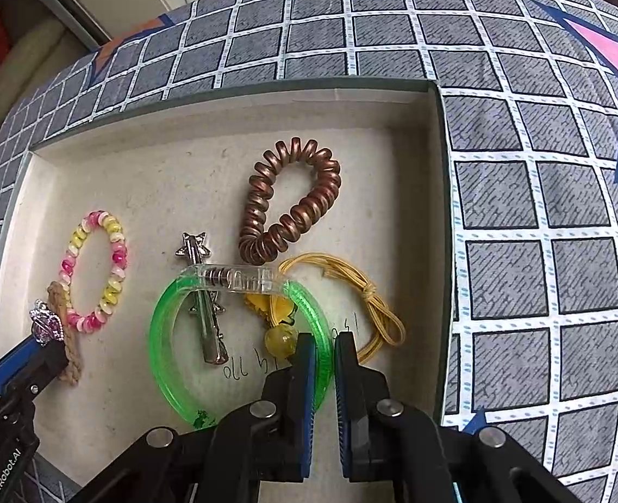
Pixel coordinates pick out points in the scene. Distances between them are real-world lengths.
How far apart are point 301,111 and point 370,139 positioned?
1.38 inches

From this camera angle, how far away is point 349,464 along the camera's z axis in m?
0.060

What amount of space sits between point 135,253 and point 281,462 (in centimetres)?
14.6

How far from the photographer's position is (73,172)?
0.206 metres

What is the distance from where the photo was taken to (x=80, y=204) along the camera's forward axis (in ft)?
0.632

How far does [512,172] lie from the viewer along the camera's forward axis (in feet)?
0.438

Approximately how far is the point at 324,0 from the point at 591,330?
0.256m

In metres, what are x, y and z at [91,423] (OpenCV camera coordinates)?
(-0.133, 0.102, 0.150)

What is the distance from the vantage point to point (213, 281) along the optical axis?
0.412ft

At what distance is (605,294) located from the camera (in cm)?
10.7

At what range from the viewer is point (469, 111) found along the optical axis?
14.5 centimetres

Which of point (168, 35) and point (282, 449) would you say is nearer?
point (282, 449)

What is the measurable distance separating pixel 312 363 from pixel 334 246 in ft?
0.185

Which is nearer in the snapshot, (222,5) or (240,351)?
(240,351)

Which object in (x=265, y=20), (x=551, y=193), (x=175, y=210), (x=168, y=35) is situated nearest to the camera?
(x=551, y=193)

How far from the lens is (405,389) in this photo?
120 millimetres

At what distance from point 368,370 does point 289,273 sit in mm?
61

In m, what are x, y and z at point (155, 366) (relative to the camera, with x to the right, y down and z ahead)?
(-0.067, 0.049, 0.129)

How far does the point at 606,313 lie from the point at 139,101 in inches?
12.34

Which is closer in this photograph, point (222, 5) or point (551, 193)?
point (551, 193)

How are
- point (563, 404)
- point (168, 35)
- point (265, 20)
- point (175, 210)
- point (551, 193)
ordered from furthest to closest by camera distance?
point (168, 35), point (265, 20), point (175, 210), point (551, 193), point (563, 404)

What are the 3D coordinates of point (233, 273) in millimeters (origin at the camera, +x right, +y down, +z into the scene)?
(-29, 8, 124)

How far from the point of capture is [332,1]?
7.39 inches
